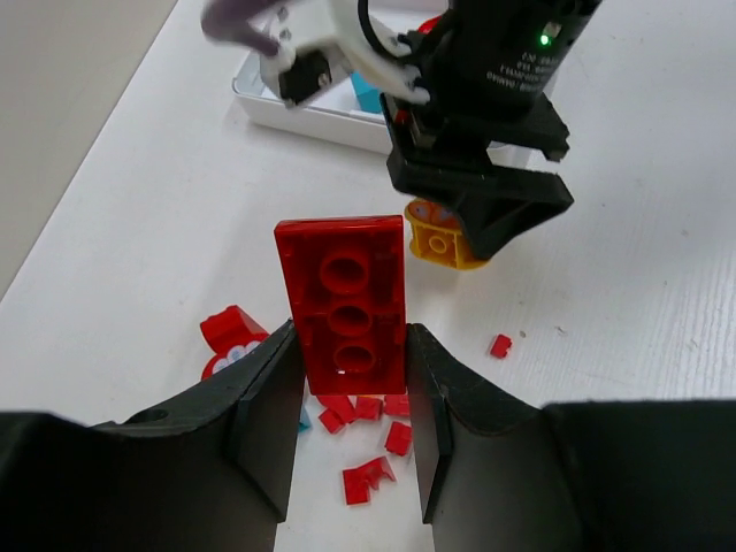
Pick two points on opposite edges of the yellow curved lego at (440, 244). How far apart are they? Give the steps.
Actual size ≈ 5.5 cm
Opposite edges: (409, 203), (460, 270)
Size in the image = √((460 − 409)² + (270 − 203)²) = 84 px
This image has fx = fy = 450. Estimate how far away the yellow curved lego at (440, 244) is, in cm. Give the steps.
Distance = focal length × actual size ÷ size in the image = 450 × 5.5 ÷ 84 = 29.5 cm
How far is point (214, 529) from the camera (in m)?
0.071
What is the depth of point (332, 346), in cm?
13.4
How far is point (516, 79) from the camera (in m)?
0.201
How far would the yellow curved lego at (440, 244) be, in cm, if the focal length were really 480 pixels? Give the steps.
Distance = focal length × actual size ÷ size in the image = 480 × 5.5 ÷ 84 = 31.4 cm
